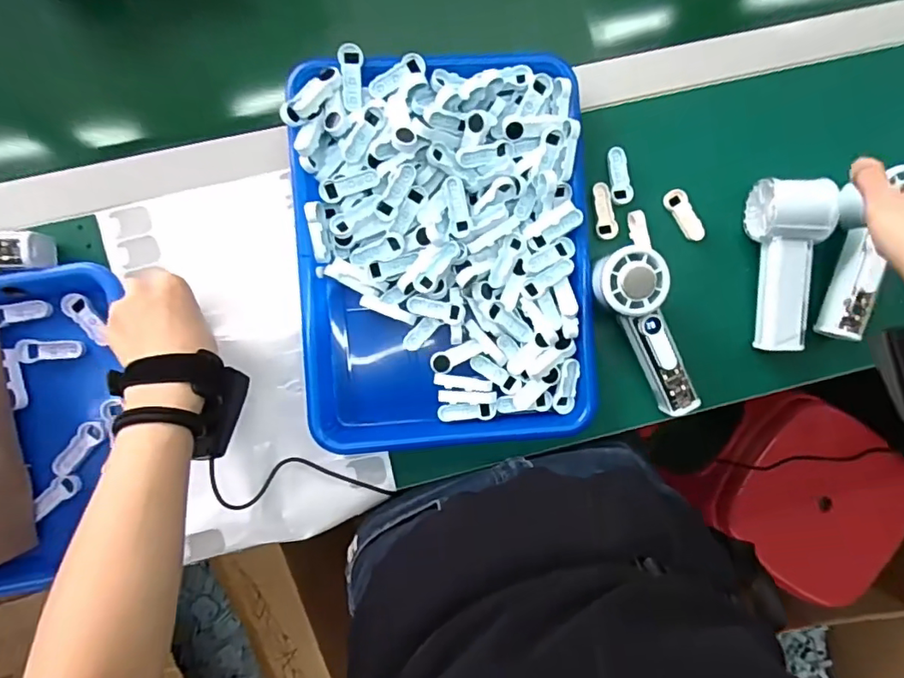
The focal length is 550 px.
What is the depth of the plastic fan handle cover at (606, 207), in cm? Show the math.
Edges: (602, 182), (608, 240)
Real size ≈ 5.4 cm
Size in the image = √((608 - 602)² + (240 - 182)²) = 58 px
Distance from the camera = focal length × real size / size in the image = 550 × 5.4 / 58 = 51.2 cm
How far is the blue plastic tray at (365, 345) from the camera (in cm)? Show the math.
Edges: (442, 57), (442, 447)
Real size ≈ 33.9 cm
Size in the image = 447 - 57 = 390 px
Distance from the camera = focal length × real size / size in the image = 550 × 33.9 / 390 = 47.8 cm
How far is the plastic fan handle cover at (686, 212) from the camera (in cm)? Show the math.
Edges: (669, 190), (702, 240)
Real size ≈ 5.5 cm
Size in the image = √((702 - 669)² + (240 - 190)²) = 60 px
Distance from the camera = focal length × real size / size in the image = 550 × 5.5 / 60 = 50.4 cm
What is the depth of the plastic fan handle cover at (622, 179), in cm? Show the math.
Edges: (613, 146), (625, 204)
Real size ≈ 5.4 cm
Size in the image = √((625 - 613)² + (204 - 146)²) = 59 px
Distance from the camera = focal length × real size / size in the image = 550 × 5.4 / 59 = 50.3 cm
